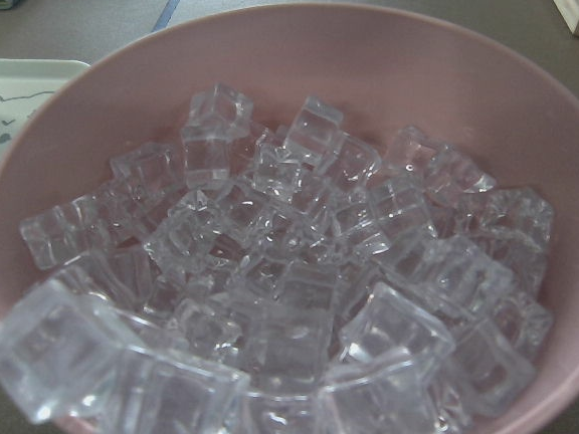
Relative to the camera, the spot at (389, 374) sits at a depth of 0.124 metres.
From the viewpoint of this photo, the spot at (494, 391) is 0.131 metres away.
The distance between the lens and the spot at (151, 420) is 0.103 metres.
